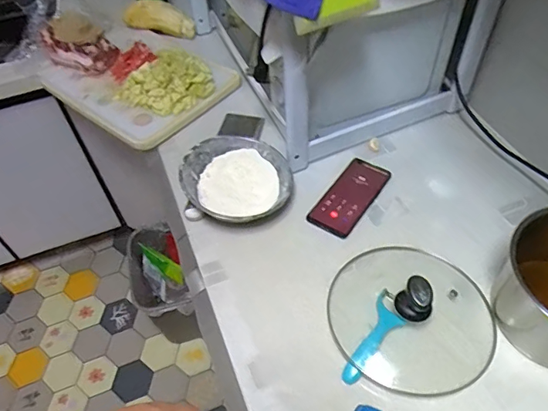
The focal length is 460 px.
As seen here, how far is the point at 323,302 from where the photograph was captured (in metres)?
0.656

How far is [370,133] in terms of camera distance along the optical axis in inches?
34.13

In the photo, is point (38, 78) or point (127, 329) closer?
point (38, 78)

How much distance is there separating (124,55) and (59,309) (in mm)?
887

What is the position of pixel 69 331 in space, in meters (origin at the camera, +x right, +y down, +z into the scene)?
(-0.662, 0.406, 1.449)

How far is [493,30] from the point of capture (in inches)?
30.82

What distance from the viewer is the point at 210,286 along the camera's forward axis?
2.269ft

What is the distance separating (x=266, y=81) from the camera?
2.654 feet

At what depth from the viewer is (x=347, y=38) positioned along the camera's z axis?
28.48 inches

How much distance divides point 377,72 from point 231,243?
39.5cm

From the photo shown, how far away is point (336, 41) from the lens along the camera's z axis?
0.711 metres

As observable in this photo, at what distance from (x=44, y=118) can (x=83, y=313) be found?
655mm

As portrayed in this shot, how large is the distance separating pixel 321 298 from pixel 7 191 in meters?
1.100

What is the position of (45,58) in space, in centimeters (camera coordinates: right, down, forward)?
(-51.4, -33.0, 103.2)

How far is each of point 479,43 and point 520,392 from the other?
1.860ft

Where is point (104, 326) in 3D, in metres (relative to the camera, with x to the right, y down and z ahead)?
(-0.546, 0.390, 1.448)

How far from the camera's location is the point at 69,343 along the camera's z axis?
142.6cm

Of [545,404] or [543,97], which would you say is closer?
[545,404]

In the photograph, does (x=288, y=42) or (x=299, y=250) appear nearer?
(x=288, y=42)

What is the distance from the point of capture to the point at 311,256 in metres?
0.714

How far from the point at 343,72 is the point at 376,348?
0.449 metres

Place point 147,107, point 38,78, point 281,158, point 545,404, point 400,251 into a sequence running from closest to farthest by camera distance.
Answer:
1. point 545,404
2. point 400,251
3. point 281,158
4. point 147,107
5. point 38,78

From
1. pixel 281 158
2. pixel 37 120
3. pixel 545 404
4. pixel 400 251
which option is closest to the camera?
pixel 545 404
